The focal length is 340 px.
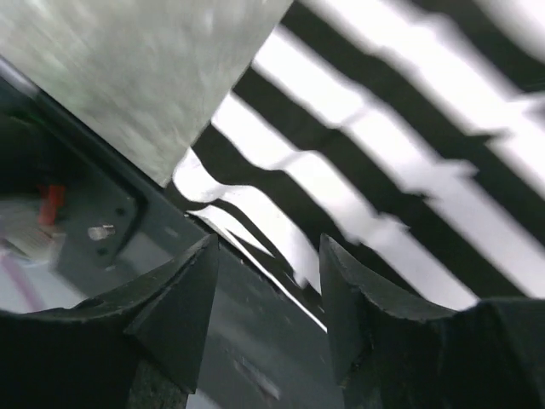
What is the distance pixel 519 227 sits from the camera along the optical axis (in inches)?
6.20

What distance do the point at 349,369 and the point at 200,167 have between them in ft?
0.500

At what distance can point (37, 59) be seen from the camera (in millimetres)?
224

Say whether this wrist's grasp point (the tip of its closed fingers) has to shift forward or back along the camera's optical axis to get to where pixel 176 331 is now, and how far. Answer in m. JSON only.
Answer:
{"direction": "back", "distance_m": 0.058}

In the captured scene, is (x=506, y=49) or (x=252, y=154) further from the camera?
(x=252, y=154)

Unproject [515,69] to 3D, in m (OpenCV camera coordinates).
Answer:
(0.101, -0.057, 0.141)

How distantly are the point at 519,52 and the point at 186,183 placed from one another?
183mm

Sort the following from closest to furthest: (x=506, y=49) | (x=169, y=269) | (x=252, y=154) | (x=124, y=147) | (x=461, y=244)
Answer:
(x=169, y=269) → (x=506, y=49) → (x=461, y=244) → (x=252, y=154) → (x=124, y=147)

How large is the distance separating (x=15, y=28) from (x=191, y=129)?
145 millimetres

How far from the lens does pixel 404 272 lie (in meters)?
0.183

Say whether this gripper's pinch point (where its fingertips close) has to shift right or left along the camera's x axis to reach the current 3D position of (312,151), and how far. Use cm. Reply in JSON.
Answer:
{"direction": "right", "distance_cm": 2.3}

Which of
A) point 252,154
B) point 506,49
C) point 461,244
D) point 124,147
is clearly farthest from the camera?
point 124,147

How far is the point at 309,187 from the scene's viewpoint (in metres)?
0.186

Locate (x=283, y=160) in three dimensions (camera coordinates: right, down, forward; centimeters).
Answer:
(0.2, -2.4, 18.7)

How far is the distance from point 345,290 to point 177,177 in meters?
0.154

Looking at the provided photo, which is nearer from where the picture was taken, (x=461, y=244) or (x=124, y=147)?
(x=461, y=244)

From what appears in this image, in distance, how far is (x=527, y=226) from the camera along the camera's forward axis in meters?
0.156

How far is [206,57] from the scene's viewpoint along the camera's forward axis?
7.29 inches

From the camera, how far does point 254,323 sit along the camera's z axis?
222mm

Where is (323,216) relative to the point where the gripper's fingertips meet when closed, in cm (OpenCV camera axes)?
(3.0, -1.1, 3.9)

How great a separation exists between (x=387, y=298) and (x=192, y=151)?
0.516 ft

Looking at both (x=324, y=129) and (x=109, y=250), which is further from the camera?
(x=109, y=250)

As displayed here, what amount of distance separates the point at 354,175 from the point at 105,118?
0.166 meters

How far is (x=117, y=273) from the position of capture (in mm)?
251

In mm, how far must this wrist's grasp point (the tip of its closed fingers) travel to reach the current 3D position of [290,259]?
58

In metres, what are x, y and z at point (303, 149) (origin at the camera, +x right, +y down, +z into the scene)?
(0.013, -0.029, 0.181)

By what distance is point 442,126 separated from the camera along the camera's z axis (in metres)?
0.156
